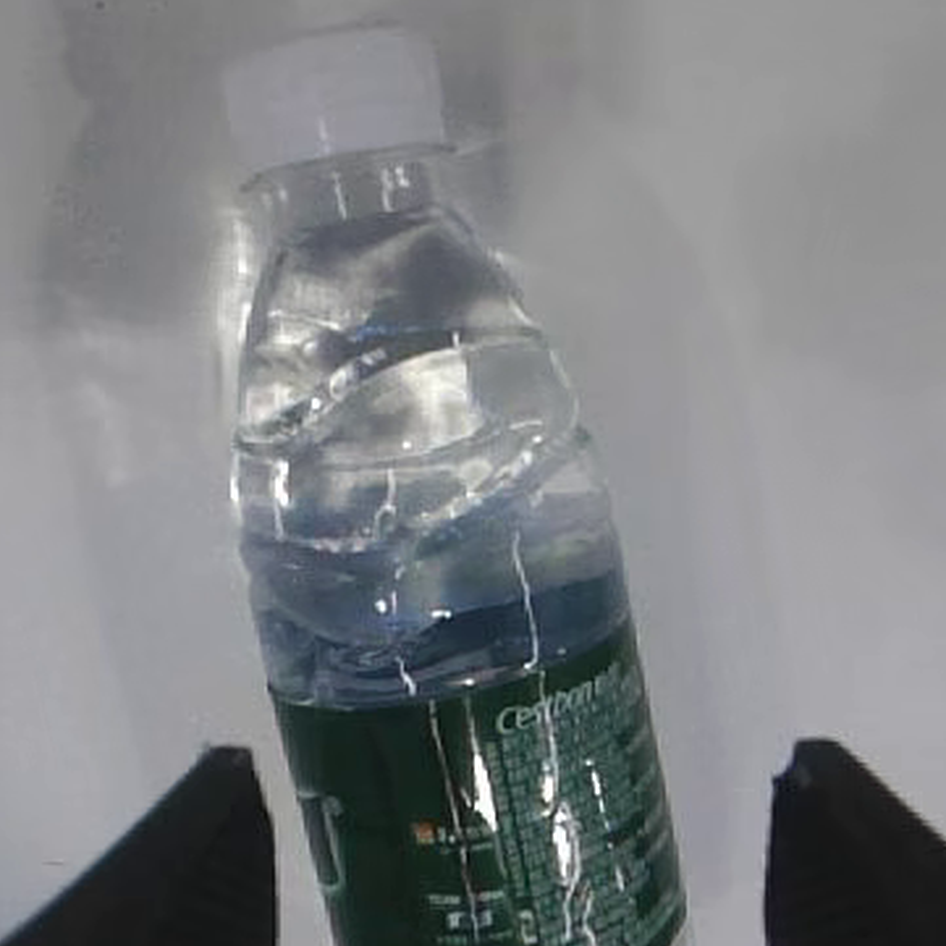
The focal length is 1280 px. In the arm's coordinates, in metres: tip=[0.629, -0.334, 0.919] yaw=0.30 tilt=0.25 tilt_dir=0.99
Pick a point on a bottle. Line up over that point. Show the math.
Bottle: pixel (459, 745)
Going straight down, the gripper lands at: (417, 568)
Gap right in the image ≈ 0.006 m
Gap up in the image ≈ -0.026 m
Image right, in the arm's axes = (cos(yaw), sin(yaw)) = (cos(0.30), sin(0.30)) = (0.955, 0.296)
Image up, in the arm's axes = (-sin(yaw), cos(yaw)) = (-0.296, 0.955)
Move = gap right × image right + gap up × image up = 0.006 × (0.955, 0.296) + (-0.026) × (-0.296, 0.955) = (0.013, -0.023) m
Goal = tip + move = (0.629, -0.334) + (0.013, -0.023) = (0.642, -0.357) m
Distance to move = √(0.013² + (-0.023)²) = 0.026 m
Lined up before moving (within 0.02 m)? 0.026 ≥ 0.02, so no
